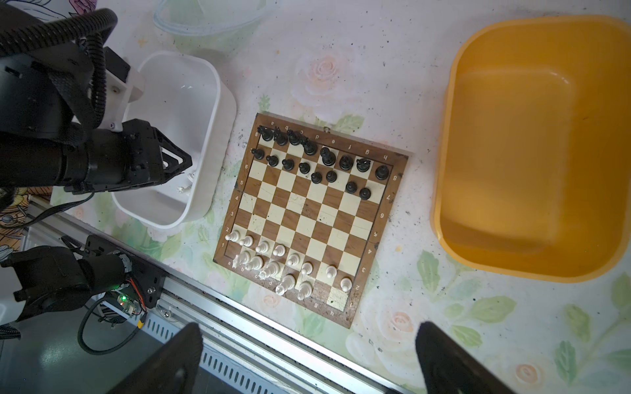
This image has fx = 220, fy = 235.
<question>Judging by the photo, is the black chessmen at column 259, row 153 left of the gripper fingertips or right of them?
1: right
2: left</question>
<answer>2</answer>
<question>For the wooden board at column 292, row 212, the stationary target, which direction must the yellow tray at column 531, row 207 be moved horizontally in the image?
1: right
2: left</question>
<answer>2</answer>
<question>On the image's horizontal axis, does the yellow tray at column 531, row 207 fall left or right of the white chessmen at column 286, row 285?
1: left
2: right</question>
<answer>2</answer>
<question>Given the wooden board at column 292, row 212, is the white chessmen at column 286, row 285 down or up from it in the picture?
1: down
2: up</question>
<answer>1</answer>
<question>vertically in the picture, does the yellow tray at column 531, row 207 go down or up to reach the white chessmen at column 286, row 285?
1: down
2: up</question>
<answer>1</answer>
